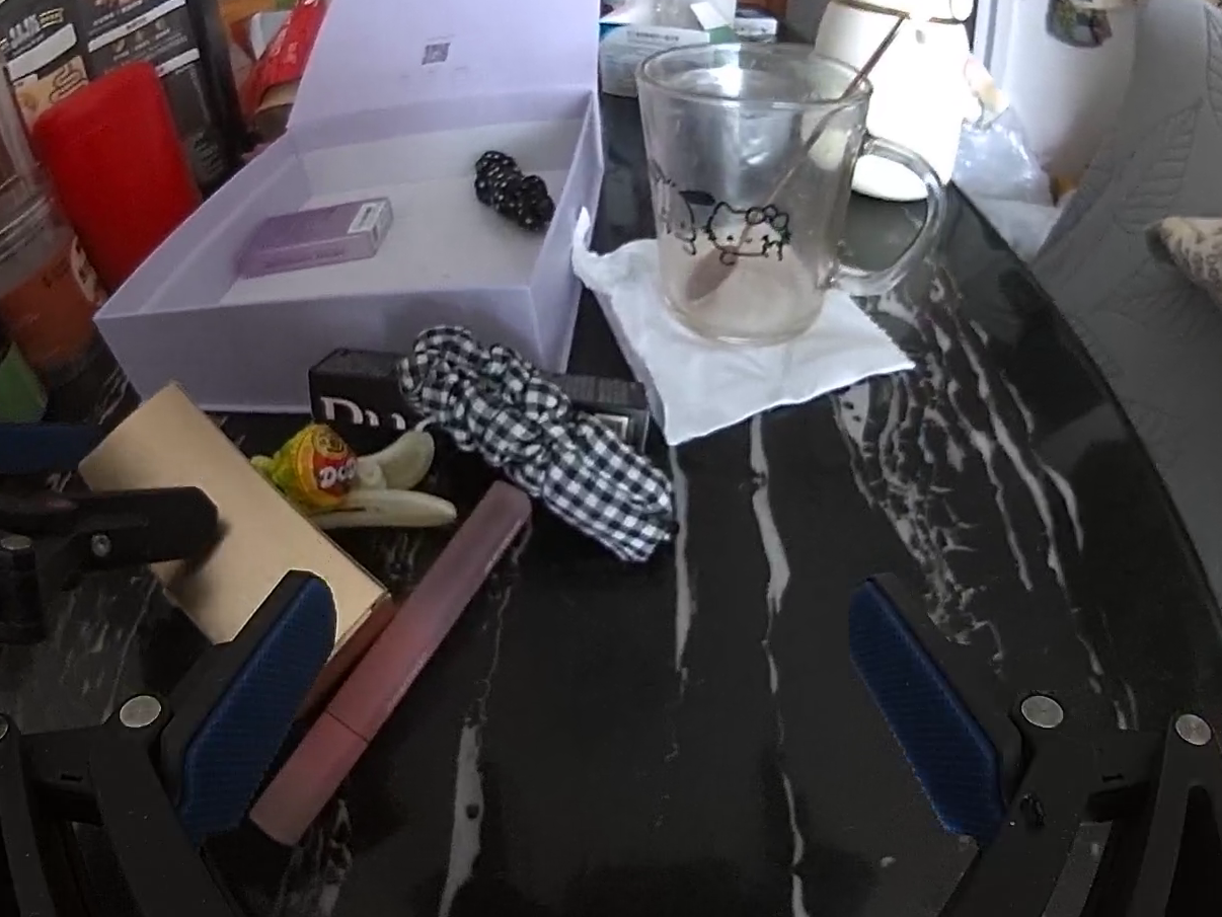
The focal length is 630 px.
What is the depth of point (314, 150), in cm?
38.9
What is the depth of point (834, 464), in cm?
20.6
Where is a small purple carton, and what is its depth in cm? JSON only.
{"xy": [342, 233], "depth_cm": 32.4}
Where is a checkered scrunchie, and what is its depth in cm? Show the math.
Position in the image: (478, 393)
Opposite edges: (414, 344), (668, 537)
Size in the image = √((668 - 414)² + (537 - 344)²) = 319 px
Real size ≈ 9.5 cm
Depth = focal length · real size / size in the image = 630 · 9.5 / 319 = 18.8 cm
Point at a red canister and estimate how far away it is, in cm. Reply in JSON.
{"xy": [111, 156], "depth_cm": 28.4}
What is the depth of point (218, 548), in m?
0.142
